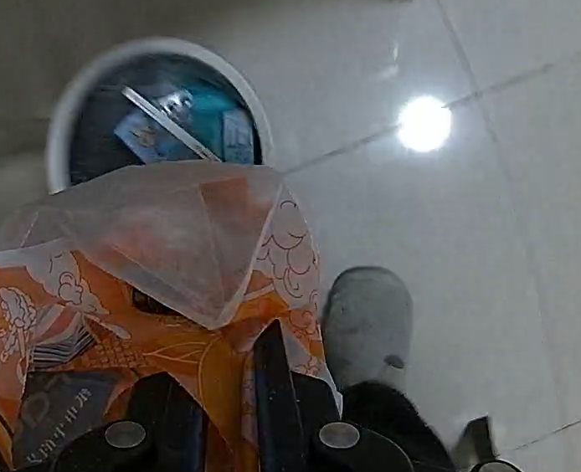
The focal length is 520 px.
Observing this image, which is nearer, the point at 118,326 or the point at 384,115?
the point at 118,326

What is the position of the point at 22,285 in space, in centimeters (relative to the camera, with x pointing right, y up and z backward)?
(-6.3, -1.3, -11.1)

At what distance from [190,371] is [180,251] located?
0.029 metres

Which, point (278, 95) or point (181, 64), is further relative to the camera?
point (278, 95)

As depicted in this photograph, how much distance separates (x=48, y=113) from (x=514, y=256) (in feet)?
2.493

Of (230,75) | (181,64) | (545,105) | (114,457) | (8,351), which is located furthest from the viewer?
(545,105)

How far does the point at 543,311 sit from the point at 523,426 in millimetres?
208

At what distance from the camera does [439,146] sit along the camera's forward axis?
699mm

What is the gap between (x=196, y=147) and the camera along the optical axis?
0.594 meters

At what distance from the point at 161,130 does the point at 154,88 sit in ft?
0.173

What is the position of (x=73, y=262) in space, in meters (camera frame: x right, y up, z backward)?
(-0.052, -0.007, -0.117)

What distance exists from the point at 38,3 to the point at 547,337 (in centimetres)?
98.9

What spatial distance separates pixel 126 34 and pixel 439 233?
1.805 ft

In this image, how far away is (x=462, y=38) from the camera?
26.15 inches

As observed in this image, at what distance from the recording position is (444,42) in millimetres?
668

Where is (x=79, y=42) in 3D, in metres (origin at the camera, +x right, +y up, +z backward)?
(-0.329, 0.305, -0.723)

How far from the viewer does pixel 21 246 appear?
11.7cm

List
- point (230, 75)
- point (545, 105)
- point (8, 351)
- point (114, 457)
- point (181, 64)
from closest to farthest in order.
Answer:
point (114, 457) < point (8, 351) < point (230, 75) < point (181, 64) < point (545, 105)

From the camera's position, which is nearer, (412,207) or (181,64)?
(181,64)

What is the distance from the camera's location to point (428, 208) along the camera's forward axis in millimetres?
718

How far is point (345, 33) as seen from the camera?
2.234 feet

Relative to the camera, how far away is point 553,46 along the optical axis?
65.0 centimetres

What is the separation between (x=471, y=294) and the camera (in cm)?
73.6
